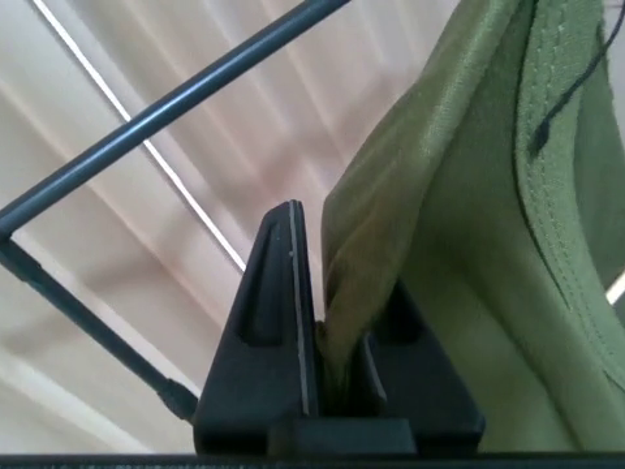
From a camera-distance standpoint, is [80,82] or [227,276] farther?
[227,276]

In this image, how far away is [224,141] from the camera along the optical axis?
588 mm

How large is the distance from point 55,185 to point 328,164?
0.431 m

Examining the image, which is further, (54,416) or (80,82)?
(54,416)

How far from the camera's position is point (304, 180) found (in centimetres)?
66.7

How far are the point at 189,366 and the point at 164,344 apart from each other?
7.3 cm

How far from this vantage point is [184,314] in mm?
688

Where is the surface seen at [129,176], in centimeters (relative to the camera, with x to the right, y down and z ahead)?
(-24.8, -7.9, 55.7)

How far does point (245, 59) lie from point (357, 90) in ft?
1.146

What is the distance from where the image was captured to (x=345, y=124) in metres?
0.653

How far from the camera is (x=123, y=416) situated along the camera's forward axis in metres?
0.741

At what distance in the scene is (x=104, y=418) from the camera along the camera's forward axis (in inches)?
28.68

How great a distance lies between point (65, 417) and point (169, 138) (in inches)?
20.46

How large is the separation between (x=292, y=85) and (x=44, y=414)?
669 millimetres

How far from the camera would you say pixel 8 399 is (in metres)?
0.640

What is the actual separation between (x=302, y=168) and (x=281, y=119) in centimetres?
8.6

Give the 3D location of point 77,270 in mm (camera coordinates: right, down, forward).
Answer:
(-340, 51, 588)

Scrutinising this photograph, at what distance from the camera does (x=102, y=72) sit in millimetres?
503

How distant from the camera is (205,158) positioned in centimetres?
58.7

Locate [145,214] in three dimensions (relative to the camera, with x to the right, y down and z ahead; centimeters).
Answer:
(-23.8, -2.9, 58.7)
